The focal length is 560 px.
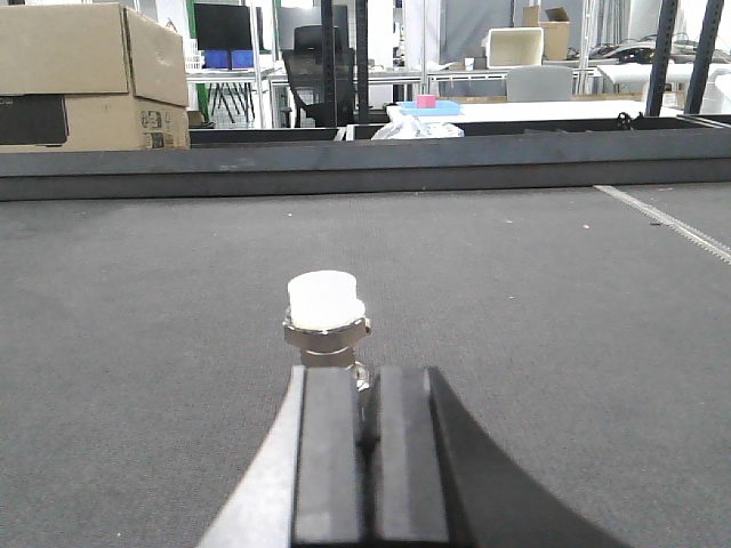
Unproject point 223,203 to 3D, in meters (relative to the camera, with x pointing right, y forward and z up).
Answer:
(-0.212, 0.849, 0.078)

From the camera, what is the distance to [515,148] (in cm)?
91.9

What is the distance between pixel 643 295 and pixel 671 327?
0.061m

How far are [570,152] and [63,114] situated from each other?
0.817 metres

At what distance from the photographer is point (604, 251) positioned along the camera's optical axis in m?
0.608

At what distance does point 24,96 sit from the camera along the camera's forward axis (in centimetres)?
89.3

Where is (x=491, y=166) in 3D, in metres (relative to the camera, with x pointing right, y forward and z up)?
(0.207, 0.925, 0.146)

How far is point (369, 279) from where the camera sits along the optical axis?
560mm

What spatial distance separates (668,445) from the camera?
32.4cm

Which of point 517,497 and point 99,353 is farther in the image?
point 99,353

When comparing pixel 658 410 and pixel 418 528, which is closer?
pixel 418 528

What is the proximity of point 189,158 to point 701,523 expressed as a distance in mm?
828

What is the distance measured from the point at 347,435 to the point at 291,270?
1.658 feet

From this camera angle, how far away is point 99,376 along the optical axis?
0.418m

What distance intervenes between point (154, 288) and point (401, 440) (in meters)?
0.517

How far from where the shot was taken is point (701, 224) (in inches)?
27.68

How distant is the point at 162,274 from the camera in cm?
59.2

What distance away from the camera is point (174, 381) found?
0.405 metres

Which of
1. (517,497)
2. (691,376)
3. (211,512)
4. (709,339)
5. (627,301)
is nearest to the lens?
(517,497)

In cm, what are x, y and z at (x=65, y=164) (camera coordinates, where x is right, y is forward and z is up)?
(-47.6, 90.6, 14.4)

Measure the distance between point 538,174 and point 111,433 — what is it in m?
0.759

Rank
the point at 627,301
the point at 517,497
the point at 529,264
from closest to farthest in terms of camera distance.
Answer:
the point at 517,497 → the point at 627,301 → the point at 529,264

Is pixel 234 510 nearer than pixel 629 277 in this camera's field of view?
Yes
